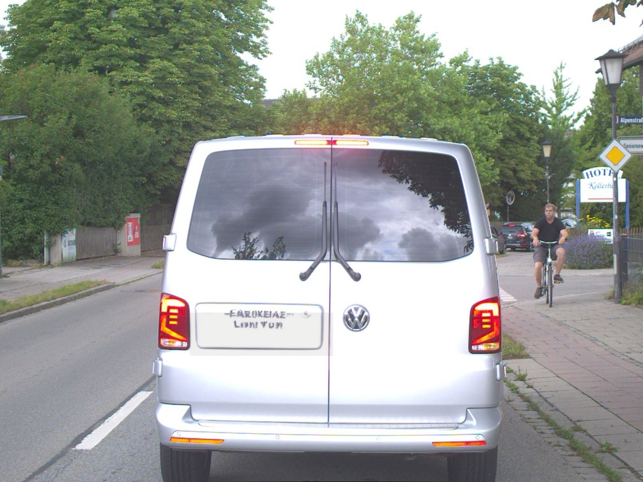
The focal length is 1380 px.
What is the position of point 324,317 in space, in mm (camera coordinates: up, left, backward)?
(-380, -14, -6867)

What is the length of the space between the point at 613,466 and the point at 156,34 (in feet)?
150

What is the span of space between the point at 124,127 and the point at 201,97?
39.9 ft

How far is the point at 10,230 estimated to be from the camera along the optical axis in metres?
32.4

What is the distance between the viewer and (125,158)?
43.9 m

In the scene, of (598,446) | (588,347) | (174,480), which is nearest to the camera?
(174,480)

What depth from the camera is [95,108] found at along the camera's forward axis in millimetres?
39425

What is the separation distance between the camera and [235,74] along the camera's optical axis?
184 ft

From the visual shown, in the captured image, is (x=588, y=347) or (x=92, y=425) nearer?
(x=92, y=425)

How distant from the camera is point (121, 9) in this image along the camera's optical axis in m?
52.2

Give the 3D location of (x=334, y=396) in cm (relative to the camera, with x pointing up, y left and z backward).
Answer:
(-76, -7, -682)

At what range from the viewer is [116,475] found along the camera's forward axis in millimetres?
8277

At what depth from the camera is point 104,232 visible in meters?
45.2

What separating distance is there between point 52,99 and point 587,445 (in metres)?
31.8

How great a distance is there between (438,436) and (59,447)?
3415 mm

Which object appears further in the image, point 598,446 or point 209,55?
point 209,55

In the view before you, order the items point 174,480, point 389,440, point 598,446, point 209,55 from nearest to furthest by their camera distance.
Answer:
point 389,440 < point 174,480 < point 598,446 < point 209,55

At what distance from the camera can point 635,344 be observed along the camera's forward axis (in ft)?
52.3

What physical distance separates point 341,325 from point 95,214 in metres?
36.8

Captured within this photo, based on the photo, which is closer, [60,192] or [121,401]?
[121,401]

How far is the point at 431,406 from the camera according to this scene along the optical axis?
683 centimetres

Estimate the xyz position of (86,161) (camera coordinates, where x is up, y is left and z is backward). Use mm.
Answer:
(2304, 6821, -40030)

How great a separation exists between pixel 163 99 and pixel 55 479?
144 feet
